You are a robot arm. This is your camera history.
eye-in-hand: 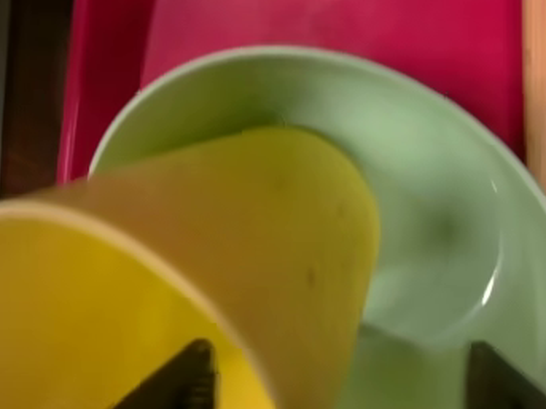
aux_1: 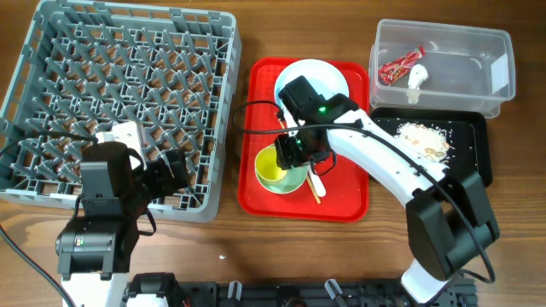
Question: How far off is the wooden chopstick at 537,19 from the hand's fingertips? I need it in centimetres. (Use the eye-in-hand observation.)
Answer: 8.8 centimetres.

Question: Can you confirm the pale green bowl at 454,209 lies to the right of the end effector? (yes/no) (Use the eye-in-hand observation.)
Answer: Yes.

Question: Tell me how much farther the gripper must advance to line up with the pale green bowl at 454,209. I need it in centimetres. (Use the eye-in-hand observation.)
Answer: 5.5 centimetres.

